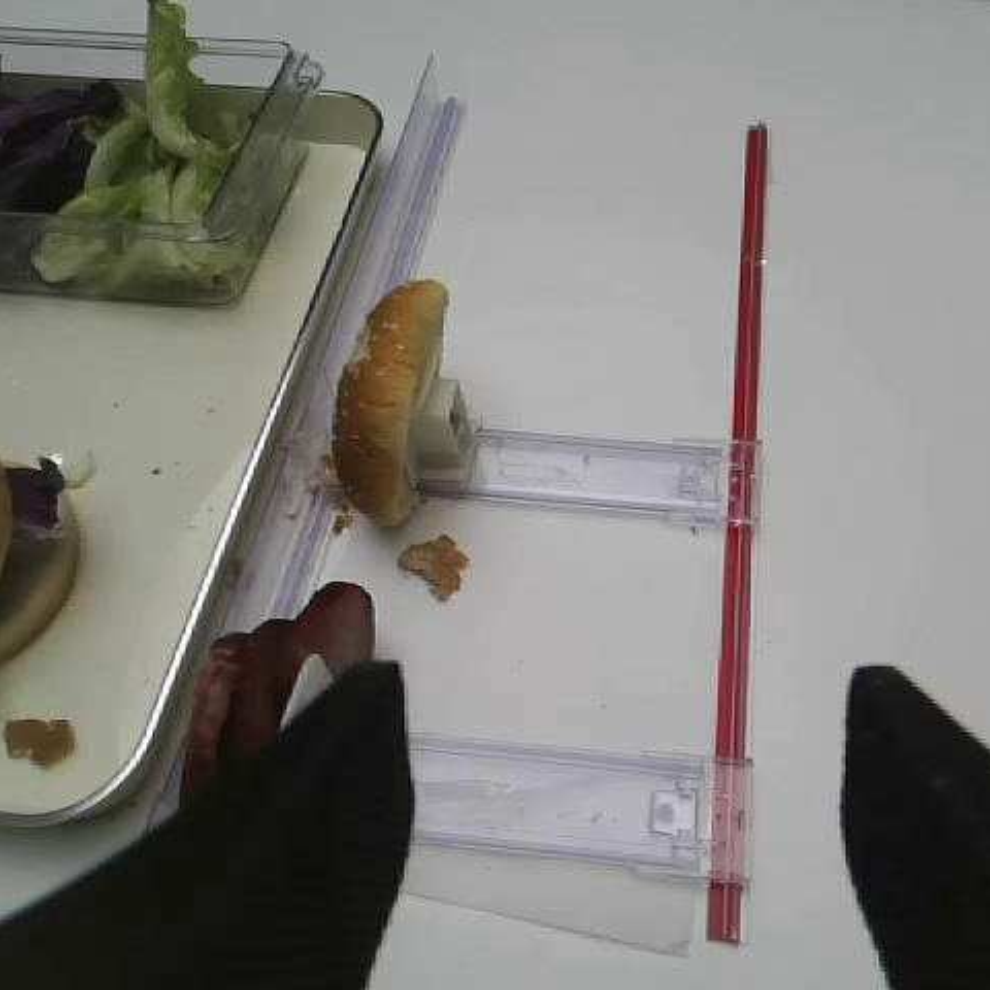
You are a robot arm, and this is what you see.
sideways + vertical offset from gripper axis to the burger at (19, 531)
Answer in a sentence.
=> It's 207 mm left and 75 mm down.
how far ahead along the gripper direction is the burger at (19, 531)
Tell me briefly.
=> Approximately 217 mm.
